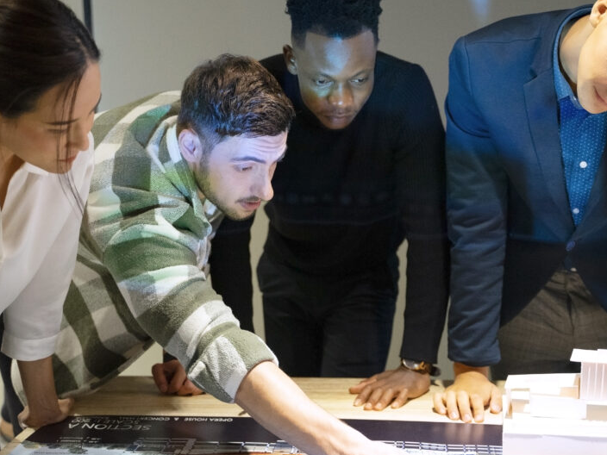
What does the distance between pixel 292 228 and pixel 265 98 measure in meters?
0.35

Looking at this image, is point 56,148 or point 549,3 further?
point 549,3

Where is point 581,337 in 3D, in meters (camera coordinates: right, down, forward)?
(0.53, 0.21, 1.72)

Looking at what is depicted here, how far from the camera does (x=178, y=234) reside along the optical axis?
1.42m

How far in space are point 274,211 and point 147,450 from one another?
1.68 ft

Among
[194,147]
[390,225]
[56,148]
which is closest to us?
[56,148]

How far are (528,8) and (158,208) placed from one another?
0.74 metres

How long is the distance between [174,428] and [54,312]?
0.27 m

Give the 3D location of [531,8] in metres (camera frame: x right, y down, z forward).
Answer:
(0.40, -0.39, 1.60)

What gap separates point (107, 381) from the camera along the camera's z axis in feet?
5.33

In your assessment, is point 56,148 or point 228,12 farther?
point 228,12

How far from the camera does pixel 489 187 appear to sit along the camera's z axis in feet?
5.30

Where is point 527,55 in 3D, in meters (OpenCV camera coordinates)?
(0.39, -0.30, 1.58)

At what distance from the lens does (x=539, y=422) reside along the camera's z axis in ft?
4.45

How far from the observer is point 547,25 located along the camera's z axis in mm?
1567

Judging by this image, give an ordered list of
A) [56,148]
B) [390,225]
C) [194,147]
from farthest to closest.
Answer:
1. [390,225]
2. [194,147]
3. [56,148]

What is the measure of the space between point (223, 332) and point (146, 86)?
551mm

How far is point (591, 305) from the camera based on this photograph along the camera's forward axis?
1.71m

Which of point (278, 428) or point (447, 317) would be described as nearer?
point (278, 428)

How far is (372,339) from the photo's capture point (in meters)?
1.75

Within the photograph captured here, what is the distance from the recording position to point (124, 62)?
1.66 meters

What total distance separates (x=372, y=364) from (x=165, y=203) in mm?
565

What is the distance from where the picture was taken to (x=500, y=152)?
1604mm
